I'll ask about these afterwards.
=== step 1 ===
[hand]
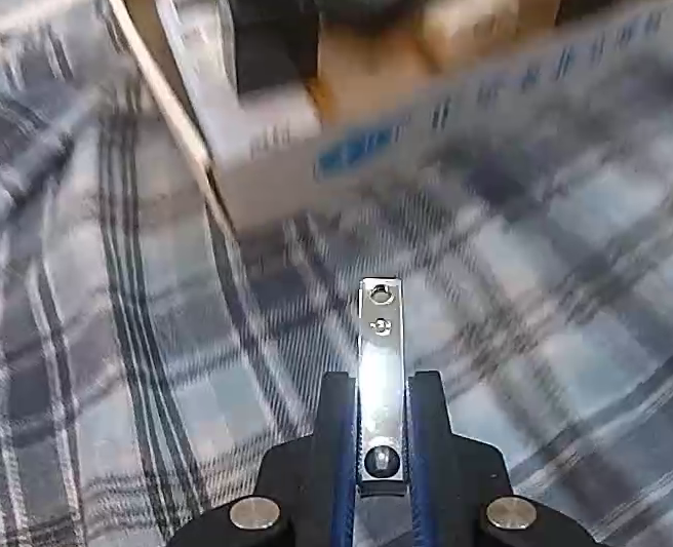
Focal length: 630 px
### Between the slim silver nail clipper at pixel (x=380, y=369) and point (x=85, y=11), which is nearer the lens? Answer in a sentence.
It looks like the slim silver nail clipper at pixel (x=380, y=369) is nearer.

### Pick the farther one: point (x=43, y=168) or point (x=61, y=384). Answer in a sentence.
Point (x=43, y=168) is the farther one.

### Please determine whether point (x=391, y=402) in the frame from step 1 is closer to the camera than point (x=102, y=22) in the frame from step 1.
Yes

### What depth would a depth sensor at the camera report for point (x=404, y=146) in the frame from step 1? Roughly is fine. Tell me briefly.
209 mm, roughly.

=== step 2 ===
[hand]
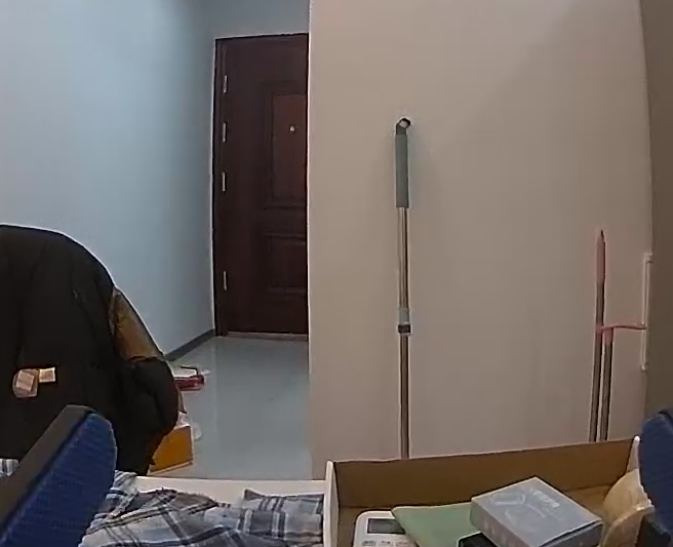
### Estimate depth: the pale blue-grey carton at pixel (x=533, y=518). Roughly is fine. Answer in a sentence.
The pale blue-grey carton at pixel (x=533, y=518) sits about 310 mm away.

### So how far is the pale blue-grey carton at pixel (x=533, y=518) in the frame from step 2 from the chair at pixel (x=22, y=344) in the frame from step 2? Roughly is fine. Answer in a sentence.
I'd say 1310 mm.

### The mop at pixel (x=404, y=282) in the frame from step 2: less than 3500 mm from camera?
Yes

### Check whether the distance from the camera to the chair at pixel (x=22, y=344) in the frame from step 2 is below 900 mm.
No

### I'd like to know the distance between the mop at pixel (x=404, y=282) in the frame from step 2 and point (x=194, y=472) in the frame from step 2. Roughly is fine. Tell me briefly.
Somewhere around 1144 mm.

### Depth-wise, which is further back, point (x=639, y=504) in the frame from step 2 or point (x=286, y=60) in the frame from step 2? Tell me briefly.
Point (x=286, y=60) in the frame from step 2, by depth.

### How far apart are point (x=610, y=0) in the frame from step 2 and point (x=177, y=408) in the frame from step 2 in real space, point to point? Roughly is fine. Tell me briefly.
1574 mm or so.

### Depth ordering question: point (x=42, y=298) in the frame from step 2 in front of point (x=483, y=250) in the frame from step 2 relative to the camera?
Yes

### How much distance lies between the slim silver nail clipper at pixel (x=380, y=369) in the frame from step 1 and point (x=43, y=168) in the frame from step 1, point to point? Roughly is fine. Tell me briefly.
Estimated: 185 mm.

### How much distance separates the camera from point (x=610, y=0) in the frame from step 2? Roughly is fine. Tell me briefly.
About 1520 mm.

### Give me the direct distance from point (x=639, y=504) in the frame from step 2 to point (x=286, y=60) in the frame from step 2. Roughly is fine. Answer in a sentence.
My estimate is 4380 mm.

